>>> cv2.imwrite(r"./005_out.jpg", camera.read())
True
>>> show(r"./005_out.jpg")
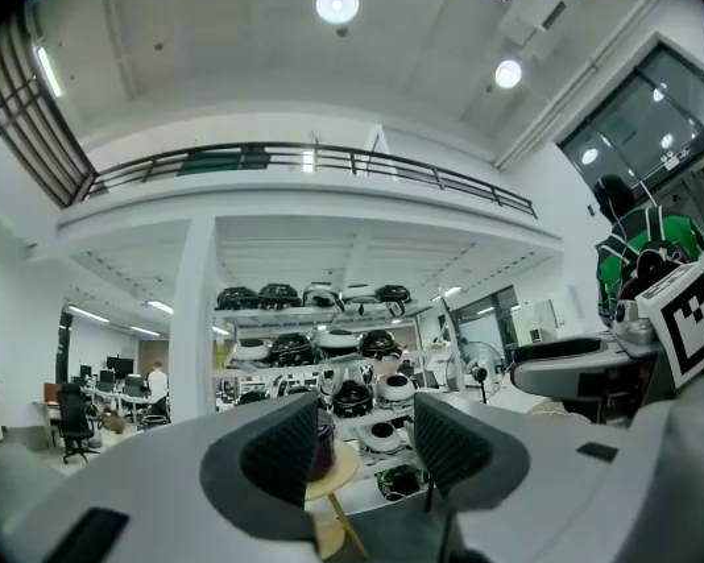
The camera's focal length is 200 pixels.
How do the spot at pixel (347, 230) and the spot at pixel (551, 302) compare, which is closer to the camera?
Of the spot at pixel (347, 230) and the spot at pixel (551, 302), the camera is closer to the spot at pixel (347, 230).
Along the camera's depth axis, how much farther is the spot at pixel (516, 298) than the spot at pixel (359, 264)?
Relative to the camera, the spot at pixel (516, 298) is deeper than the spot at pixel (359, 264) by 1.09 metres.
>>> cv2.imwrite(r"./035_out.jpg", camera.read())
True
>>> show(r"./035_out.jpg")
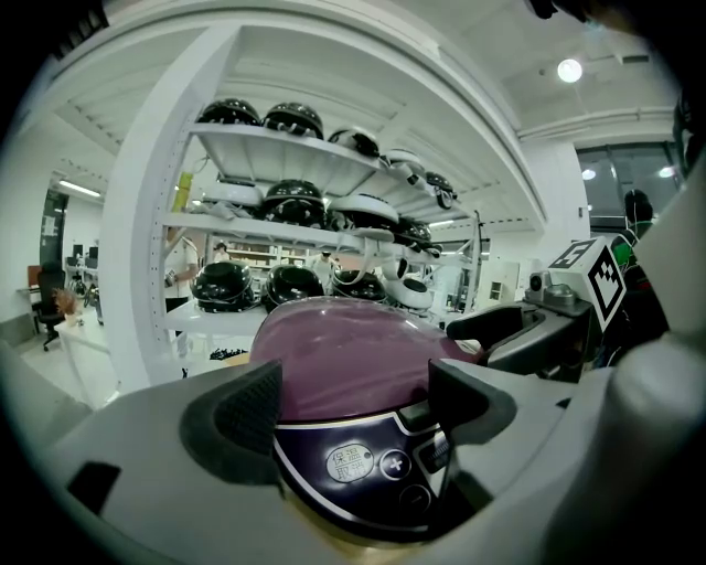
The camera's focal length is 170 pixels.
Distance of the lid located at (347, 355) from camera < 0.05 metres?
no
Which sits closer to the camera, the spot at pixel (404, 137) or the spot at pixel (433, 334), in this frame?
Between the spot at pixel (404, 137) and the spot at pixel (433, 334), the one more in the foreground is the spot at pixel (433, 334).
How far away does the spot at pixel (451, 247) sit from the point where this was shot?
The depth of the spot at pixel (451, 247) is 5.07 metres.
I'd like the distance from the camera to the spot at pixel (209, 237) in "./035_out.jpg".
The estimated depth of the spot at pixel (209, 237) in "./035_out.jpg" from the camera is 0.91 metres.
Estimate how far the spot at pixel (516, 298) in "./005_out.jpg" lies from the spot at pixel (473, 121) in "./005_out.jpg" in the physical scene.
Straight-line distance, the spot at pixel (473, 121) in "./005_out.jpg" to the spot at pixel (516, 298) in "./005_out.jpg": 4.36 metres.
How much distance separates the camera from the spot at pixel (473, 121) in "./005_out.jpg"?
The z-distance from the camera to the spot at pixel (473, 121) in "./005_out.jpg" is 3.50 metres.
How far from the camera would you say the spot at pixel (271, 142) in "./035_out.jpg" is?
The estimated depth of the spot at pixel (271, 142) in "./035_out.jpg" from the camera is 0.57 metres.
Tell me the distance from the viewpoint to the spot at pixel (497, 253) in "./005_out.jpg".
The distance between the camera and the spot at pixel (497, 253) in "./005_out.jpg" comes out to 3.17 metres.
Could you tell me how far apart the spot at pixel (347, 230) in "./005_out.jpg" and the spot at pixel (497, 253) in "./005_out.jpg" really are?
The segment joining the spot at pixel (347, 230) in "./005_out.jpg" and the spot at pixel (497, 253) in "./005_out.jpg" has a length of 3.02 metres.
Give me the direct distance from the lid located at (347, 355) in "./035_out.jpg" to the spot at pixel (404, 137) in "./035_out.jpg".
The straight-line distance between the lid located at (347, 355) in "./035_out.jpg" and the spot at pixel (404, 137) in "./035_out.jpg" is 2.32 metres.
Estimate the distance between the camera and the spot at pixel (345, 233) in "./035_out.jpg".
The camera is separated from the spot at pixel (345, 233) in "./035_out.jpg" by 0.76 metres.
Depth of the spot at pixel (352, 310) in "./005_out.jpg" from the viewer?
The distance from the camera to the spot at pixel (352, 310) in "./005_out.jpg" is 1.44 metres.
